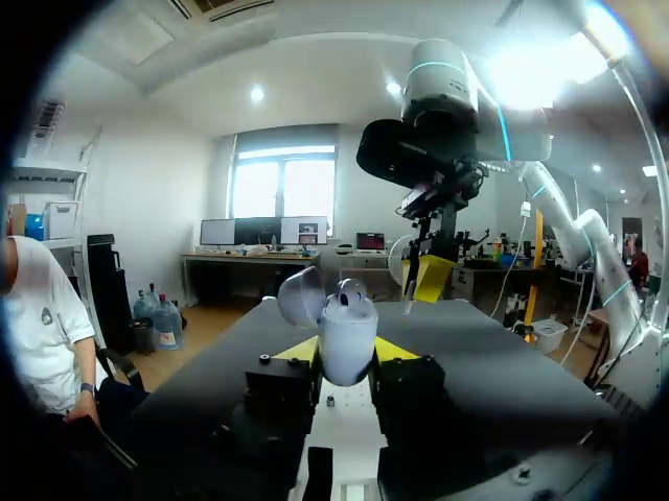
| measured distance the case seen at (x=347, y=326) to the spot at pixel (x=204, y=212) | 3.37m. |
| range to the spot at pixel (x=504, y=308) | 1.37m. |
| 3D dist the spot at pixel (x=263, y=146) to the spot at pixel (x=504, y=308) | 3.52m. |
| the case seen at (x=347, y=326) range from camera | 0.09m. |
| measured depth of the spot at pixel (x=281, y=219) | 2.60m. |
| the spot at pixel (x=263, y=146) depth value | 2.83m. |
